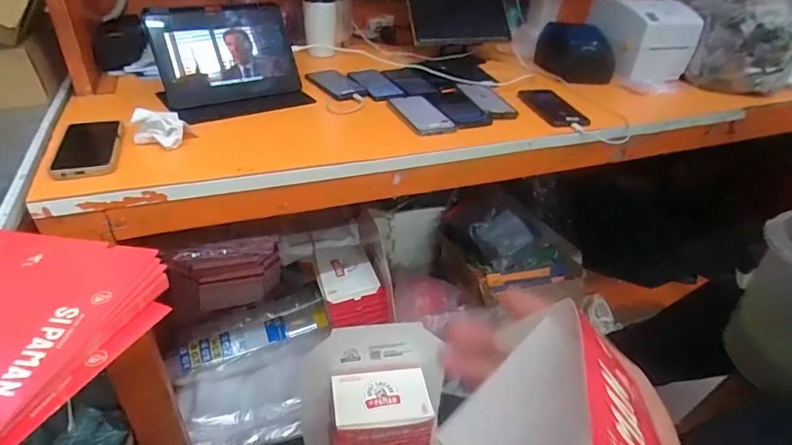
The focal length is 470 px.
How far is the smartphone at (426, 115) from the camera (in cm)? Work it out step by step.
Edge pixels: (388, 101), (456, 129)
True size across the line of sight ≈ 14.2 cm
Size in pixels = √((456 − 388)² + (129 − 101)²) = 74 px
Depth = focal length × true size / size in pixels = 470 × 14.2 / 74 = 90.2 cm
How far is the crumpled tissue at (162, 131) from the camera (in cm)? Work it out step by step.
Edge pixels: (130, 122), (184, 131)
True size across the line of sight ≈ 8.5 cm
Size in pixels = √((184 − 130)² + (131 − 122)²) = 55 px
Depth = focal length × true size / size in pixels = 470 × 8.5 / 55 = 72.6 cm
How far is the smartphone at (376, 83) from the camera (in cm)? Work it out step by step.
Edge pixels: (347, 74), (404, 94)
True size across the line of sight ≈ 13.2 cm
Size in pixels = √((404 − 347)² + (94 − 74)²) = 60 px
Depth = focal length × true size / size in pixels = 470 × 13.2 / 60 = 103.4 cm
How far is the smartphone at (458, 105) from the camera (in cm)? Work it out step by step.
Edge pixels: (424, 96), (491, 122)
True size across the line of sight ≈ 14.3 cm
Size in pixels = √((491 − 424)² + (122 − 96)²) = 72 px
Depth = focal length × true size / size in pixels = 470 × 14.3 / 72 = 93.3 cm
